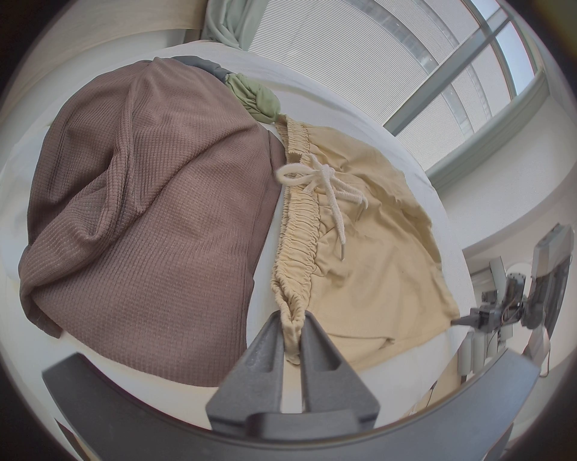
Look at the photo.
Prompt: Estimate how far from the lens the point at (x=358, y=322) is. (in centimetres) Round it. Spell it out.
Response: fourteen centimetres

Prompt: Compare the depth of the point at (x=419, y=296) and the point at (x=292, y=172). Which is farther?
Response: the point at (x=419, y=296)

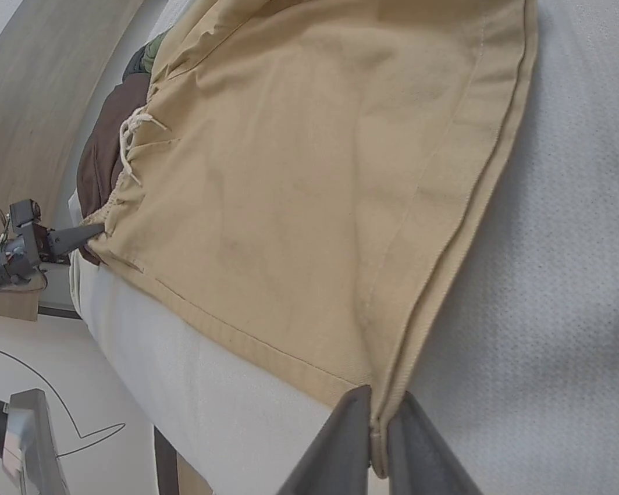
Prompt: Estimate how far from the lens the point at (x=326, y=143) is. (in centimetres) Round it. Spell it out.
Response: fifteen centimetres

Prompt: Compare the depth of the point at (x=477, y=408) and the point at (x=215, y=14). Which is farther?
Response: the point at (x=215, y=14)

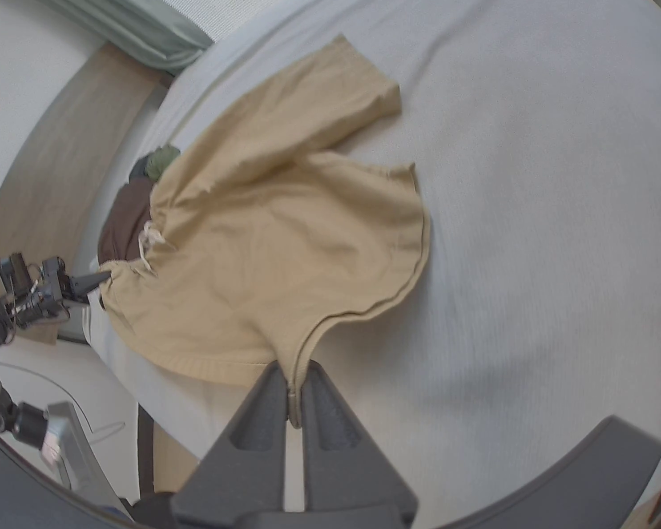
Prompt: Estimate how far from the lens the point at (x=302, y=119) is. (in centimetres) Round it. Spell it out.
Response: twenty-four centimetres

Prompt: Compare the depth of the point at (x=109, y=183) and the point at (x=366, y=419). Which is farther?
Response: the point at (x=109, y=183)

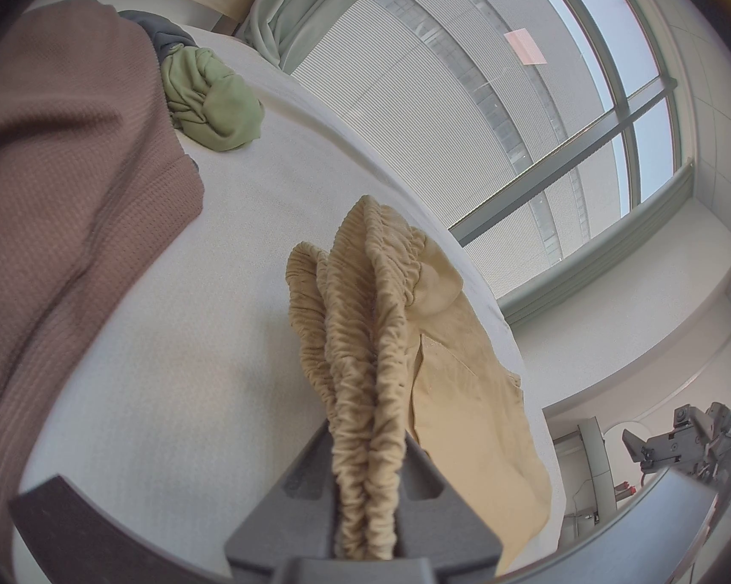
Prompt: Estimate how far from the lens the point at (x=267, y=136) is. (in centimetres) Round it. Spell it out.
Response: nineteen centimetres

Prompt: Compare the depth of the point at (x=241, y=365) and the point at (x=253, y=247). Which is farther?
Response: the point at (x=253, y=247)

